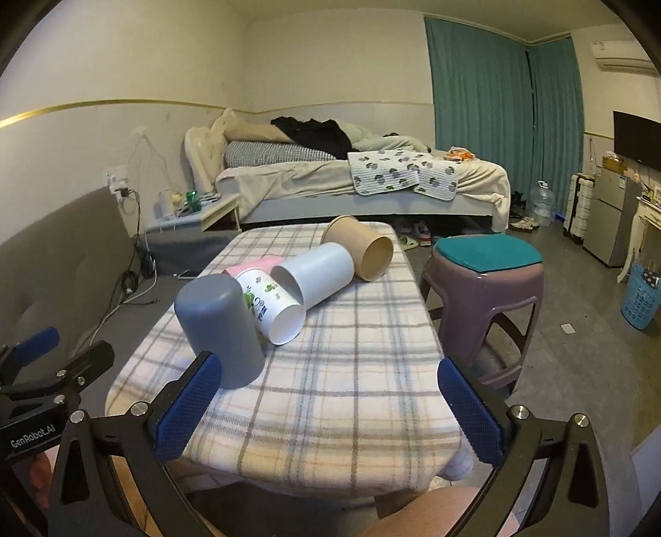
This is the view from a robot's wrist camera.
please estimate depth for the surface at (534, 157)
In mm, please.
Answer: Approximately 2495 millimeters.
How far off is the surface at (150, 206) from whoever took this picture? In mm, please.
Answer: Approximately 1133 millimeters.
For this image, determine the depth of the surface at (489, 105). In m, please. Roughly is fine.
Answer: Approximately 2.32 meters.
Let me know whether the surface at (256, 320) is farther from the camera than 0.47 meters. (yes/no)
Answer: No.
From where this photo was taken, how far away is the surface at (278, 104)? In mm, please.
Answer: Approximately 2525 millimeters.
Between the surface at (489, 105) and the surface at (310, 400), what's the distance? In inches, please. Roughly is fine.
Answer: Approximately 143 inches.
